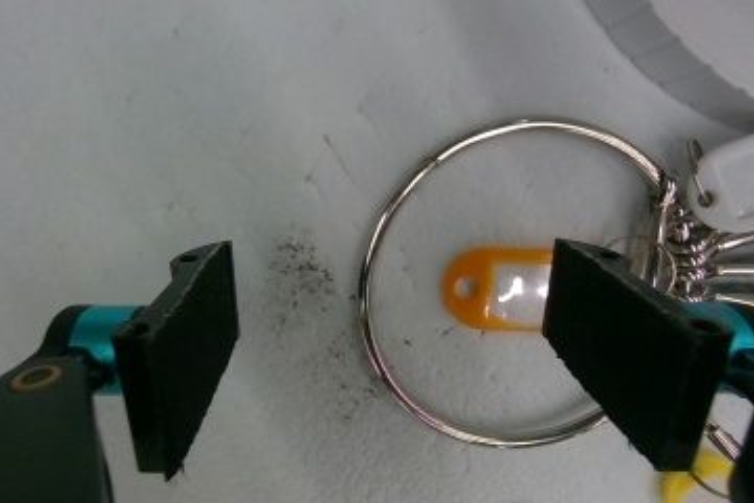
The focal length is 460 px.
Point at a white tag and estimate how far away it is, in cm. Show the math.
Location: (748, 179)
Opposite edges: (737, 141), (737, 231)
Size in pixels = 231 - 141 = 90 px
Actual size: about 2.1 cm
Distance from the camera = focal length * actual size / size in pixels = 460 * 2.1 / 90 = 10.7 cm
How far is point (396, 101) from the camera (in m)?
0.11
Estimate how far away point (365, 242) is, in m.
0.12
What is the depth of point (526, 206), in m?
0.12
